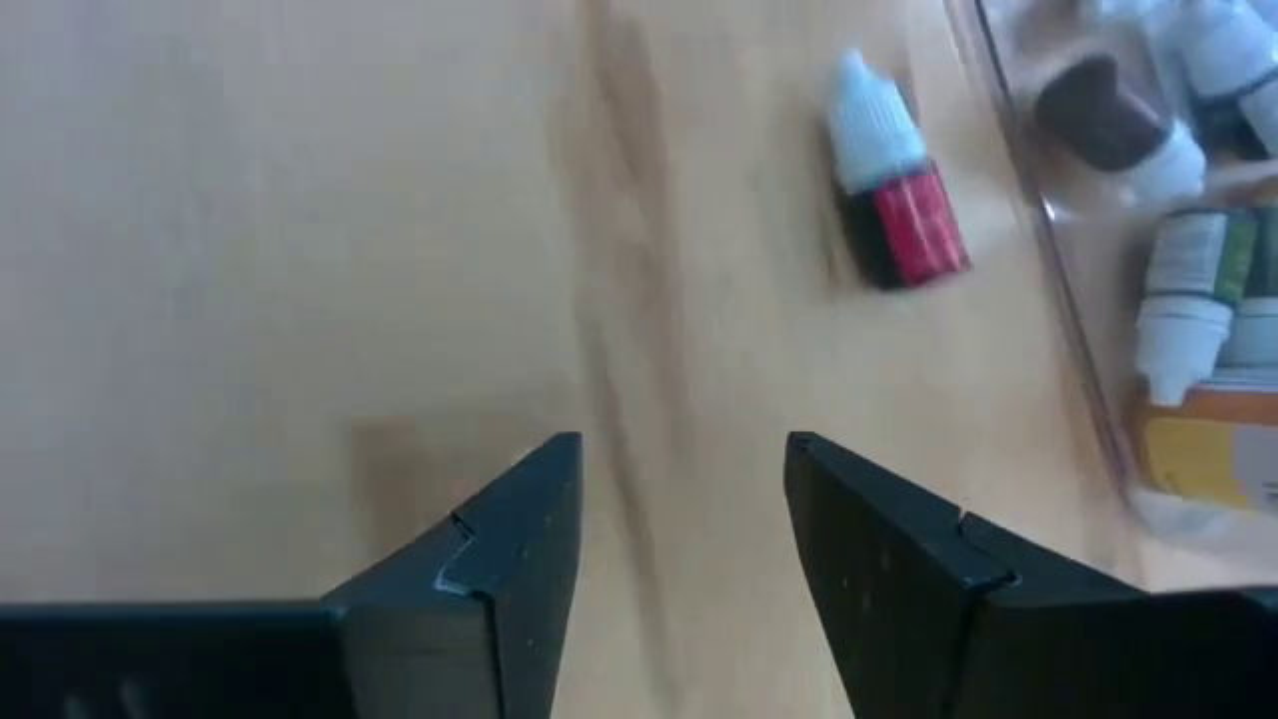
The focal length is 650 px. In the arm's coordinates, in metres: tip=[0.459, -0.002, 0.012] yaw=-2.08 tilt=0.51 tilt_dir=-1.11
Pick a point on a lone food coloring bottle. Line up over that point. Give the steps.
Lone food coloring bottle: at (893, 180)
Spot straight below the gripper: (658, 458)
Error right in the image ≈ 0.044 m
Error up in the image ≈ 0.054 m
Image right, in the arm's axes = (cos(yaw), sin(yaw)) = (cos(-2.08), sin(-2.08)) = (-0.487, -0.873)
Image up, in the arm's axes = (-sin(yaw), cos(yaw)) = (0.873, -0.487)
Move = error right × image right + error up × image up = 0.044 × (-0.487, -0.873) + 0.054 × (0.873, -0.487) = (0.026, -0.065) m
New position = tip + move = (0.459, -0.002) + (0.026, -0.065) = (0.485, -0.067) m
Distance to move = √(0.026² + (-0.065)²) = 0.070 m
Lined up before the move (within 0.02 m)? 0.070 ≥ 0.02, so no
